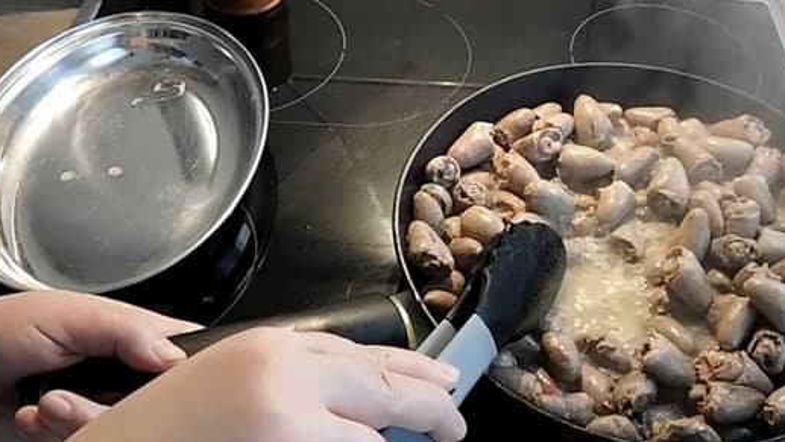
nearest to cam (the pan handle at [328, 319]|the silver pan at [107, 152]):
pan handle
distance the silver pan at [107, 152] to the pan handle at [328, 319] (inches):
11.5
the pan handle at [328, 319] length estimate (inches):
7.7
